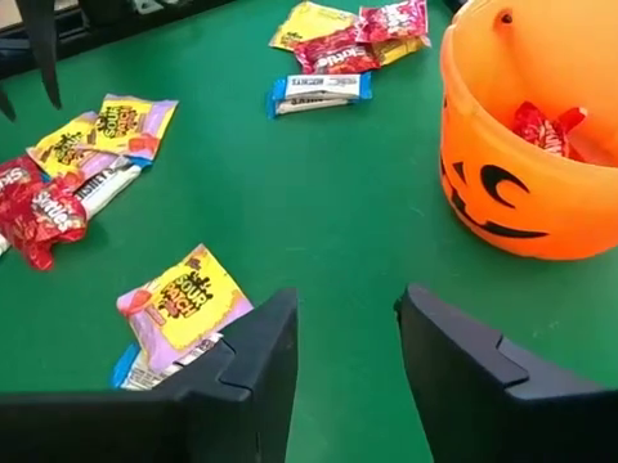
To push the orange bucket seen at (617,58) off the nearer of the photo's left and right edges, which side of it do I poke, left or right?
left
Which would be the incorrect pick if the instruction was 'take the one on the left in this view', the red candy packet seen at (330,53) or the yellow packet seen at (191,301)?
the red candy packet
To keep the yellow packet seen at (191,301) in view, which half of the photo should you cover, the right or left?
right
